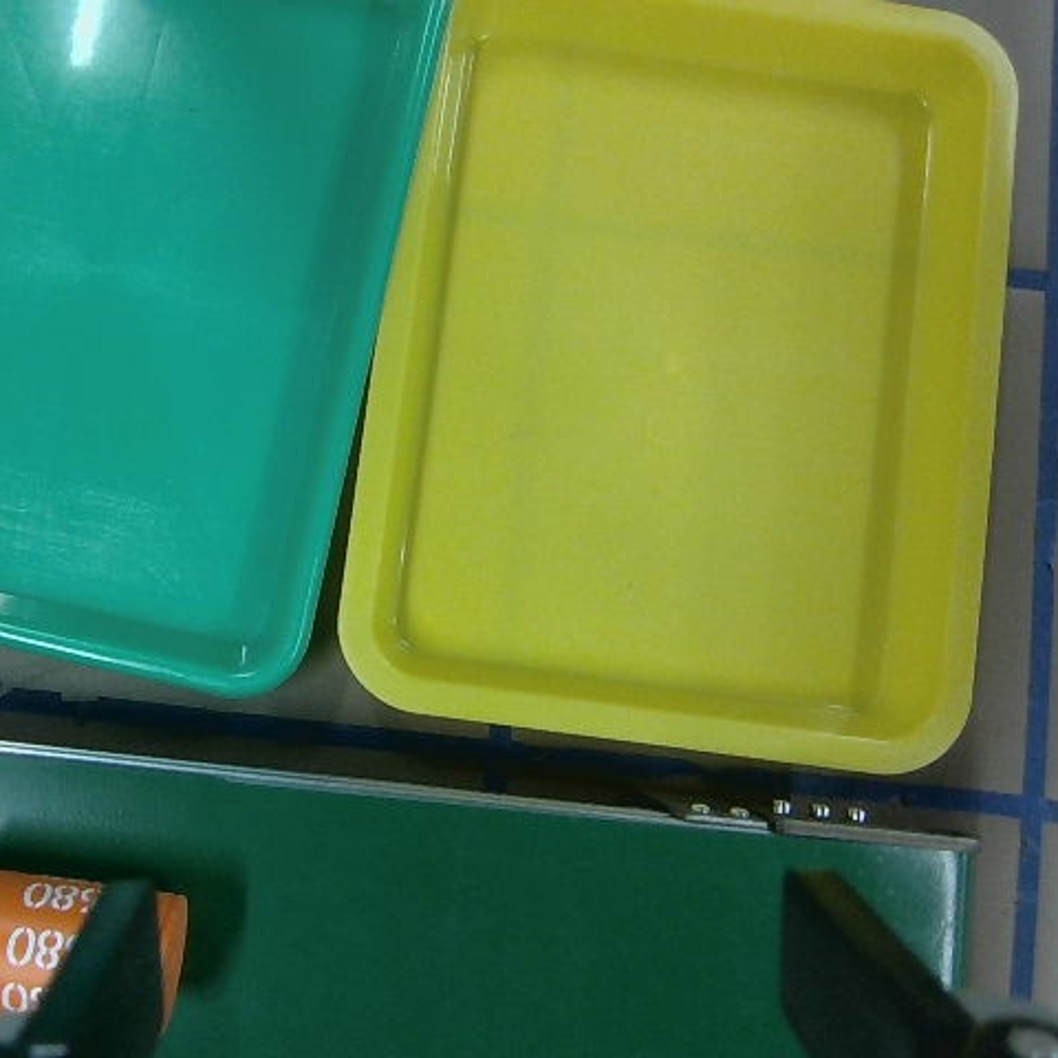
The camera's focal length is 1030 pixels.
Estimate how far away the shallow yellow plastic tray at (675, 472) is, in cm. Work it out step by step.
Actual size ≈ 25.6 cm
Opposite edges: (383, 328), (992, 400)
Size in the image = √((992 - 383)² + (400 - 328)²) = 613 px
Depth = focal length × actual size / size in the image = 1030 × 25.6 / 613 = 43.0 cm
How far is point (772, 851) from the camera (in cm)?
37.1
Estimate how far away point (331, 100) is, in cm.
45.6
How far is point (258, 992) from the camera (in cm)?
36.4
